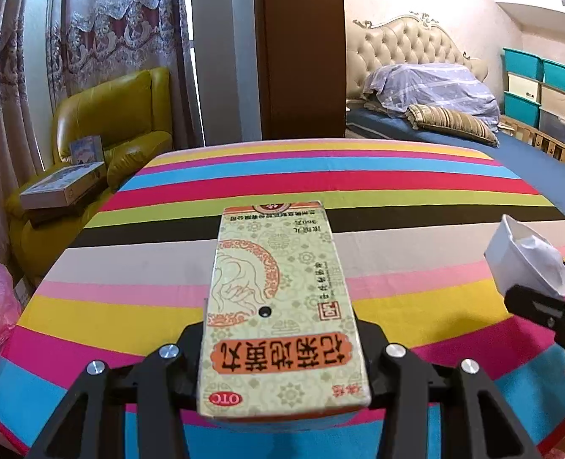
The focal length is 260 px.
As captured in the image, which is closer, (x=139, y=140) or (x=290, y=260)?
(x=290, y=260)

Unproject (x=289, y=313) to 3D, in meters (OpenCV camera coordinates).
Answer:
(0.002, 0.027, 0.082)

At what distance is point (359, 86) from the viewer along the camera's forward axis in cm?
175.1

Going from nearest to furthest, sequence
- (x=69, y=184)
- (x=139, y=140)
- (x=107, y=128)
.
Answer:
(x=69, y=184)
(x=139, y=140)
(x=107, y=128)

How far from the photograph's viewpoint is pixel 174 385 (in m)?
0.064

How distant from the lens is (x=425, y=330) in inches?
5.87

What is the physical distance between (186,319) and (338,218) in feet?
0.580

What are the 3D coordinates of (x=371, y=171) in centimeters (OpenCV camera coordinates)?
(13.3, -8.8, 36.8)

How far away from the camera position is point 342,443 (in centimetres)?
9.7

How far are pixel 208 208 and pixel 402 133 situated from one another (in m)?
1.385

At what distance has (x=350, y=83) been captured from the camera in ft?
5.700

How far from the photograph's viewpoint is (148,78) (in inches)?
47.25

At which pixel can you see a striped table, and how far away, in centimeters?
(368, 180), 34.5 centimeters

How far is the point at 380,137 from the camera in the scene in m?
1.521

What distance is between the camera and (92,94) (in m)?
1.089

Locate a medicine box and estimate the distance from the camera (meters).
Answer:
(279,297), 0.087 meters

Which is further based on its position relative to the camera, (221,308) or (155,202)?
(155,202)

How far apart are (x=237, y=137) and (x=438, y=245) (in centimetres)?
150.5

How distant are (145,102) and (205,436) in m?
1.568
